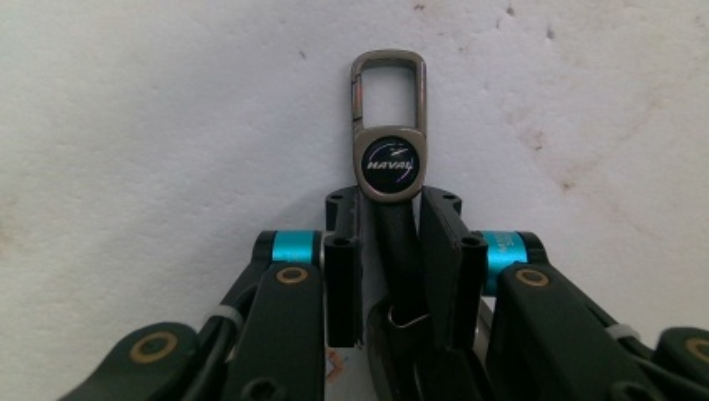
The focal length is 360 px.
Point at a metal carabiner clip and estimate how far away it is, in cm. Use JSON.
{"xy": [390, 151], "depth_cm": 8.8}
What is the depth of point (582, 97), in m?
0.112
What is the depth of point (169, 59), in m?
0.102
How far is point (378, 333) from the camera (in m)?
0.088
